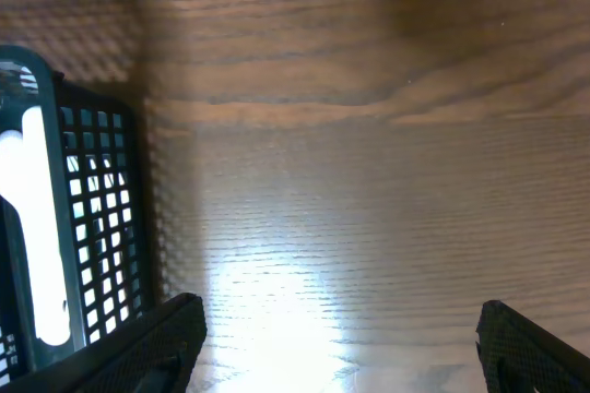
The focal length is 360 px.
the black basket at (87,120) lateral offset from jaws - Left by 14 centimetres.
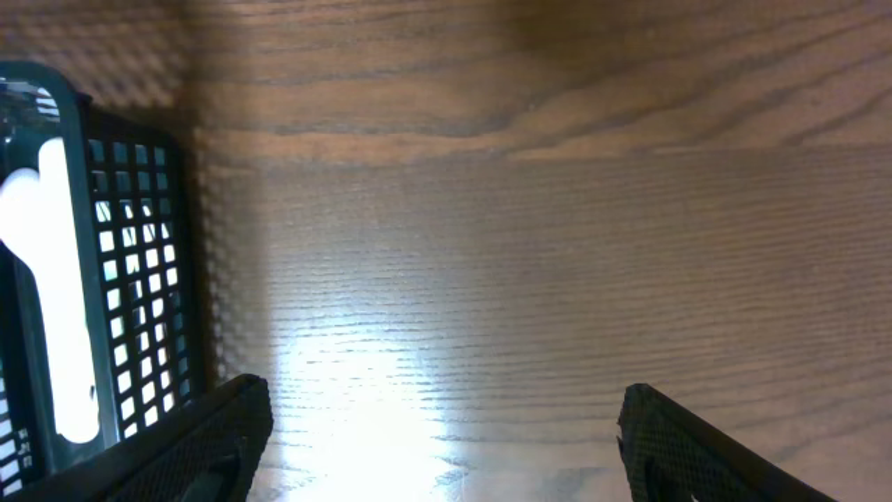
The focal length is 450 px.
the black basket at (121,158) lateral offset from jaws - Left by 14 centimetres.
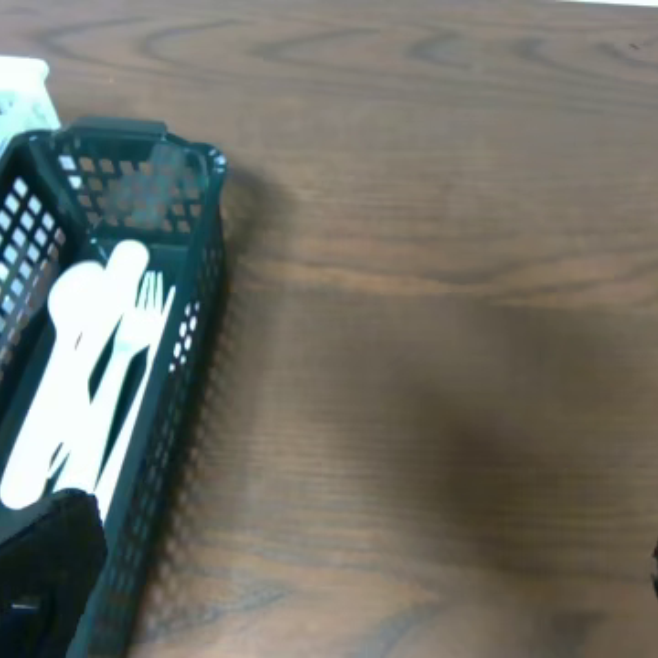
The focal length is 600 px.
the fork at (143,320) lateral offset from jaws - Left by 14 centimetres.
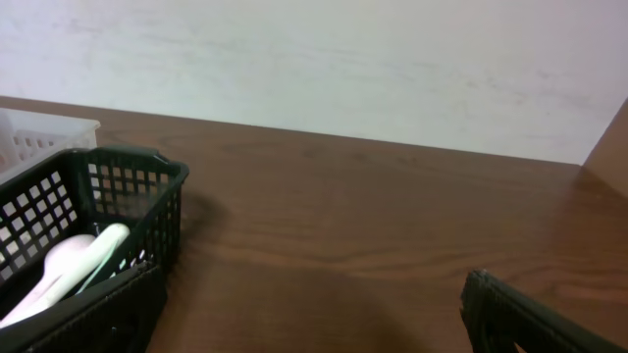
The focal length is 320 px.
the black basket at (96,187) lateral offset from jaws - Left by 22 centimetres.
